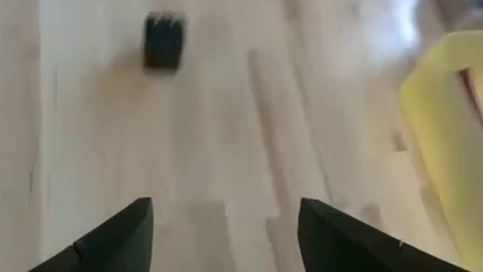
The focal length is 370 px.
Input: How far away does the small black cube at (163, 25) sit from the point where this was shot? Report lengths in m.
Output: Roughly 0.284 meters from the viewpoint.
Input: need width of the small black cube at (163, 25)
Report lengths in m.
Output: Around 0.030 meters across.
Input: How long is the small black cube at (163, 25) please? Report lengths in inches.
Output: I'd say 1.7 inches.
